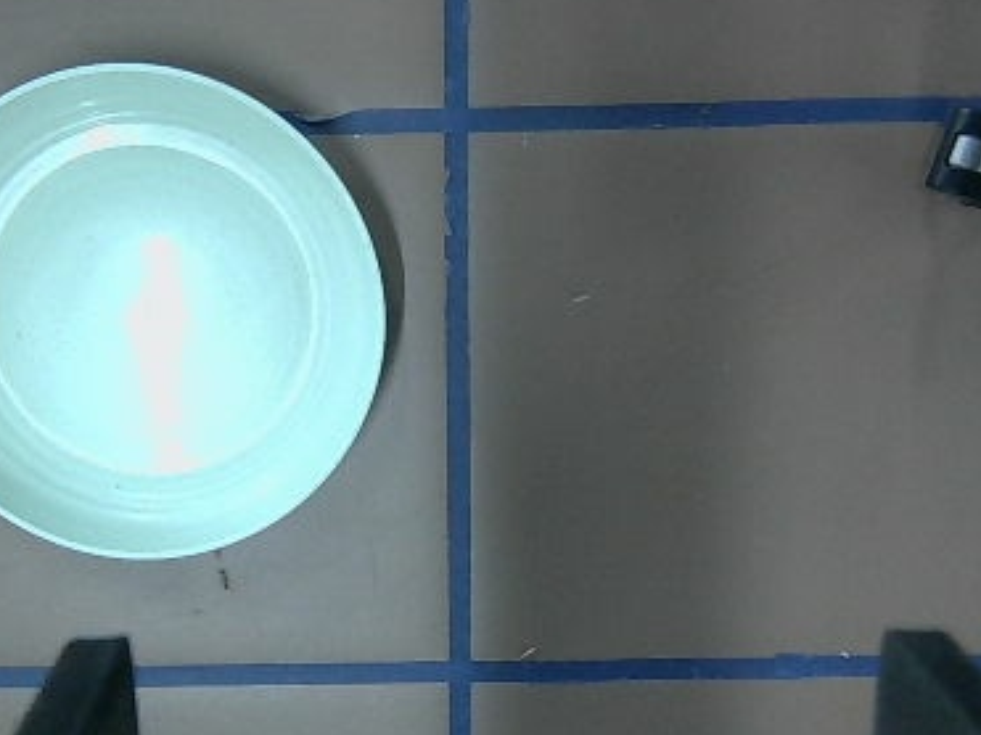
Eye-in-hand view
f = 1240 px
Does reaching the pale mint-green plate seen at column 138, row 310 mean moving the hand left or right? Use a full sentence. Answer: Aligning the TCP with the pale mint-green plate seen at column 138, row 310 requires a shift to the left.
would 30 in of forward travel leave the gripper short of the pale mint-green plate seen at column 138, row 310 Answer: No.
